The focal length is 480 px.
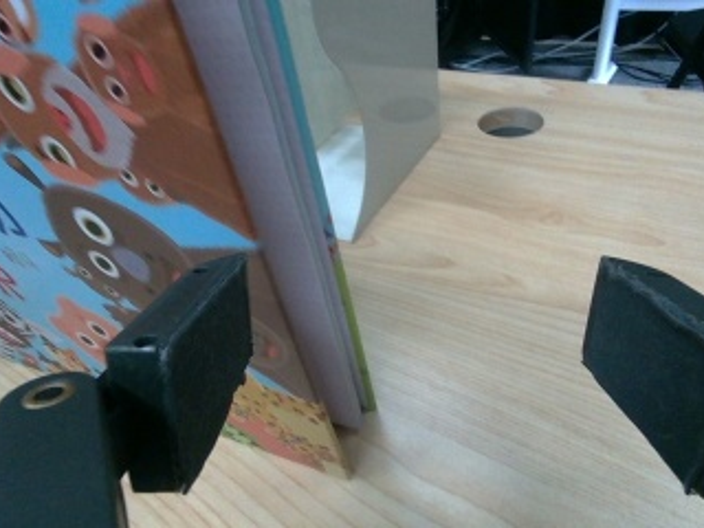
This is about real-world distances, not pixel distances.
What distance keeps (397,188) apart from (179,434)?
27.6 centimetres

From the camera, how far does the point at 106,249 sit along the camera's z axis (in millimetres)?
151

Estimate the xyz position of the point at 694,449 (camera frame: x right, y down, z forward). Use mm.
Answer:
(50, 27, 68)

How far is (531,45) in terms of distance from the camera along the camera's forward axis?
1.52 meters

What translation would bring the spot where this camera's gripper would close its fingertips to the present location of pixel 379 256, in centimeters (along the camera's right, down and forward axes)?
(0.3, -1.1, 16.4)

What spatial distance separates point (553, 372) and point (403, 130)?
18.2cm

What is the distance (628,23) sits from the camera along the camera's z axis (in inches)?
67.94

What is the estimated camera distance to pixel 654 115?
0.34m

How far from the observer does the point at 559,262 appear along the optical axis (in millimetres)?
247

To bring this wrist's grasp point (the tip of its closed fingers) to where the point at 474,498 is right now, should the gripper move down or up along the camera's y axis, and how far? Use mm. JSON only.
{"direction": "down", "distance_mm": 79}

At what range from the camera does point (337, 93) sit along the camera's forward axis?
14.05 inches

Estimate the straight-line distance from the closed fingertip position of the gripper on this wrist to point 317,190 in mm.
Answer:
38

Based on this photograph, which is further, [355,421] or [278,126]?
[355,421]

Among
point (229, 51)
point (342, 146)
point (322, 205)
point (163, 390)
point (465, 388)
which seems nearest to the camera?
point (163, 390)

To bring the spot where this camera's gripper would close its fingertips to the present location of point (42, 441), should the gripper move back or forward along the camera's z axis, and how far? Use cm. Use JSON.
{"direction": "back", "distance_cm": 6.2}

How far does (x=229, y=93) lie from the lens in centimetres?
10.4

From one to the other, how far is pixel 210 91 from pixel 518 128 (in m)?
0.34

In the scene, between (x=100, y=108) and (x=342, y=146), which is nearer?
(x=100, y=108)

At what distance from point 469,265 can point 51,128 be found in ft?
0.64

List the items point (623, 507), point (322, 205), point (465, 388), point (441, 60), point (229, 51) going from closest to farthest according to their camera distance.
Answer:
point (229, 51) < point (322, 205) < point (623, 507) < point (465, 388) < point (441, 60)

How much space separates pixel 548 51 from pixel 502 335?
1.94 m

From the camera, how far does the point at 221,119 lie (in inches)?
4.27

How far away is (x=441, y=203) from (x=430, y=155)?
0.06 m

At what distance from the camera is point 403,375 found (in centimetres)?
21.5

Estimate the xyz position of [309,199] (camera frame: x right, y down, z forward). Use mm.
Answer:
(-11, -17, 125)

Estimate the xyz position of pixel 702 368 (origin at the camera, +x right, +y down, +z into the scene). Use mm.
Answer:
(50, 15, 66)

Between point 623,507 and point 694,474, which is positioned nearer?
point 694,474
